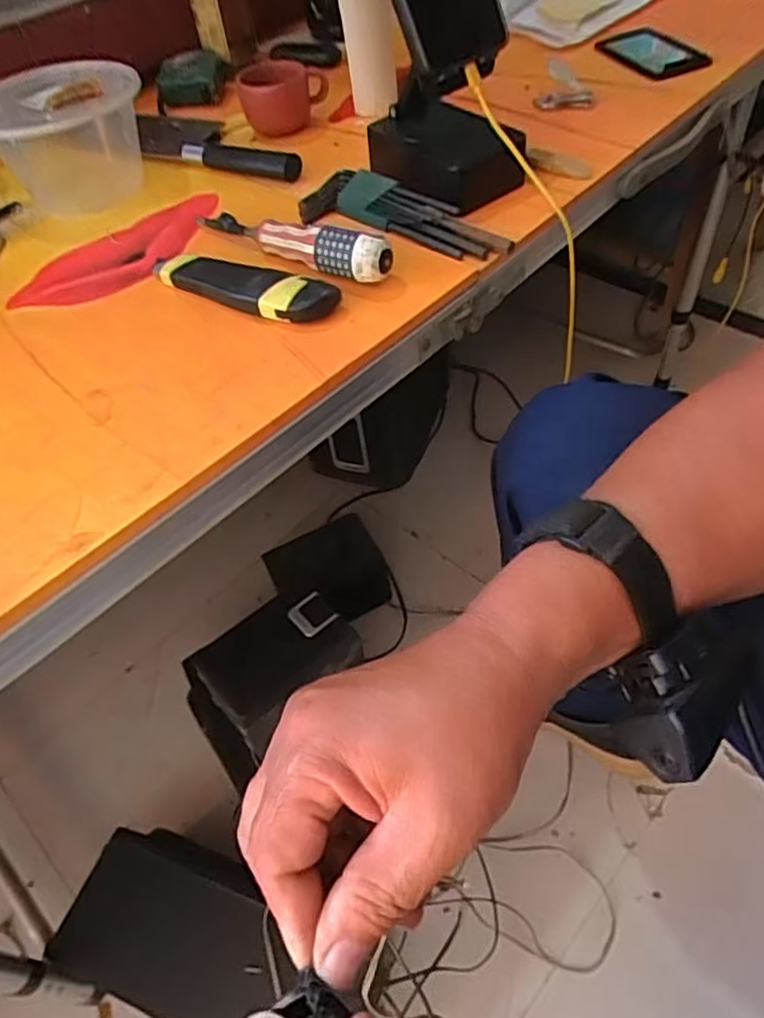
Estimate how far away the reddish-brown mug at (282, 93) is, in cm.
62.9
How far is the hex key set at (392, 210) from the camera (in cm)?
50.4
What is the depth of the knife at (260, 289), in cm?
46.0
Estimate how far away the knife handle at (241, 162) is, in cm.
58.5
